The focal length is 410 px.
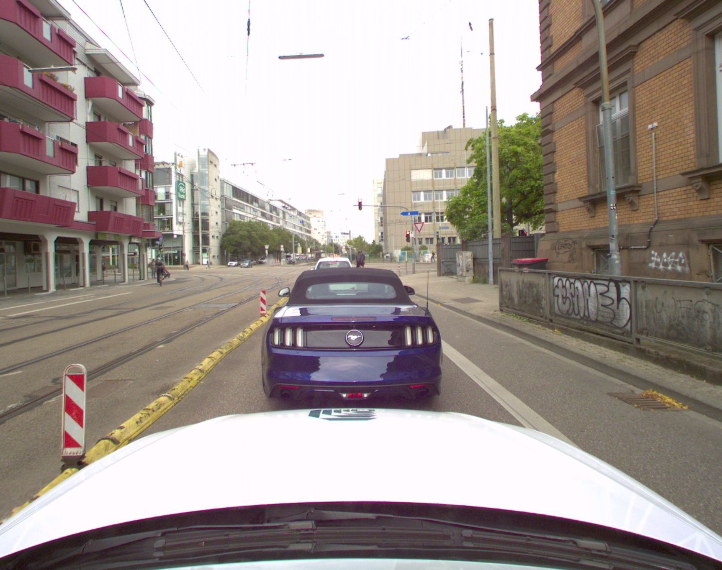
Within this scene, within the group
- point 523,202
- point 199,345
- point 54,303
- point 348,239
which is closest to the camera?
point 199,345

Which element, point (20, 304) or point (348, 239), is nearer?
point (20, 304)

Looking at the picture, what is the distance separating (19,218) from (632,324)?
21.9 metres

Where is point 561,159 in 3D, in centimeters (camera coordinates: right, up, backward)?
(569, 358, -1178)

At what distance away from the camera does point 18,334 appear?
853 centimetres

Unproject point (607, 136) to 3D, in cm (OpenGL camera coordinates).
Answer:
(356, 216, -601)

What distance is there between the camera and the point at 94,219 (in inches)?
936

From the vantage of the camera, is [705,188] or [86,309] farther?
[86,309]

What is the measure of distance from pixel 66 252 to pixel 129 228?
5515mm

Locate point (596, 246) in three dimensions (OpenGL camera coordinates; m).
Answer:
(5.69, 0.97, -10.25)

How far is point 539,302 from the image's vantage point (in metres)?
8.09

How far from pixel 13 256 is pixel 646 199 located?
30.3 m

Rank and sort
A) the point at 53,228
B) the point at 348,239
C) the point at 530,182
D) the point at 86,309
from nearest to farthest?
the point at 86,309, the point at 53,228, the point at 530,182, the point at 348,239

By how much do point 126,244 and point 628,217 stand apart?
30.4 meters

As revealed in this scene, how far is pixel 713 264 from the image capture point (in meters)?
7.51

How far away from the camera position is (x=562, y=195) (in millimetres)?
11866

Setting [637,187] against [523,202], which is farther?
[523,202]

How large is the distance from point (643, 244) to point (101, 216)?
26.7 metres

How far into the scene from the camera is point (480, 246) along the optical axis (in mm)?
17791

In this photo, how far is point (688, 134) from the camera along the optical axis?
7.83 meters

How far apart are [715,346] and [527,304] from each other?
3997 millimetres

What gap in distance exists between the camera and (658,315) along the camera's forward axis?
5326mm

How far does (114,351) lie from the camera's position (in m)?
6.58
